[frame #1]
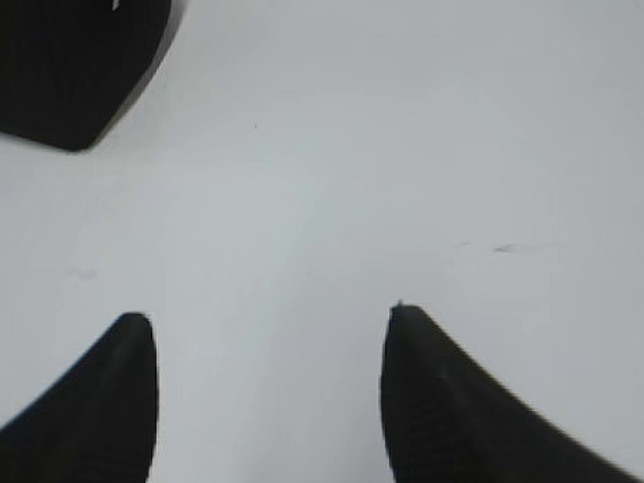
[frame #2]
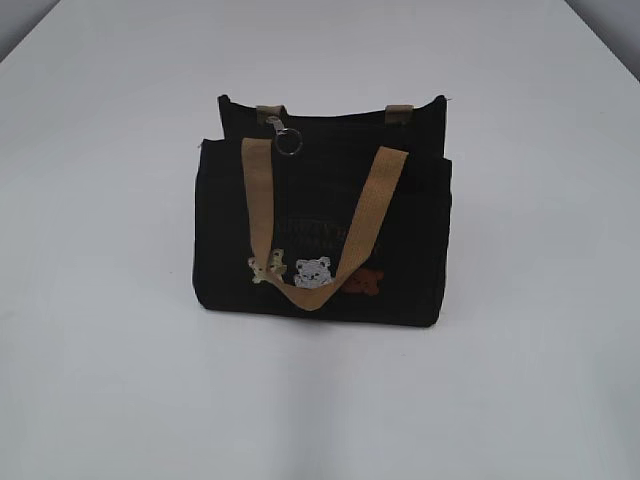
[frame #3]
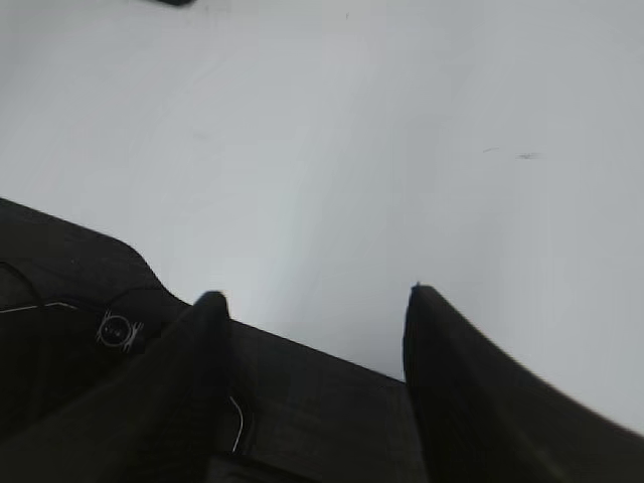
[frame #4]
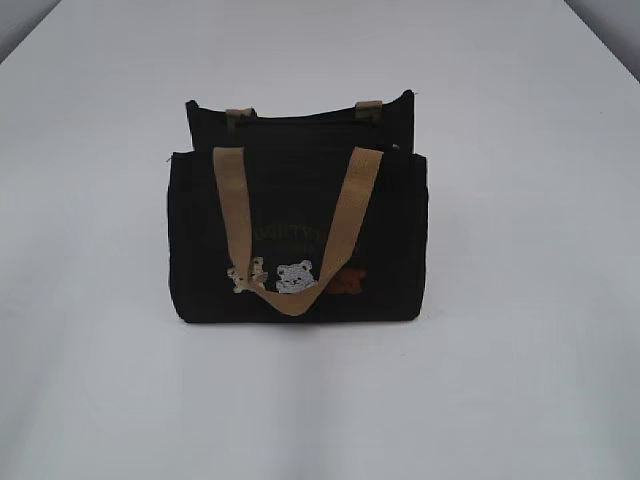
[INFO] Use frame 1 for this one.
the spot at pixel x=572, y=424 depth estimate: 345 millimetres
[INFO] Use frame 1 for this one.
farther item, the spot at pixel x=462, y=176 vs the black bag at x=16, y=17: the spot at pixel x=462, y=176
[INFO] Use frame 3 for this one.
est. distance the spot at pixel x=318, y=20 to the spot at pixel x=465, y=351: 341 millimetres
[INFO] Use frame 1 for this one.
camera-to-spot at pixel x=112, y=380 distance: 91 millimetres
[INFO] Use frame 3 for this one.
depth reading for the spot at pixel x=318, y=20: 379 millimetres
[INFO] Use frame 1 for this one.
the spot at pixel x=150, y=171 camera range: 402 millimetres
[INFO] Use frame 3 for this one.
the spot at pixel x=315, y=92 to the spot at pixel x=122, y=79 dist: 140 millimetres
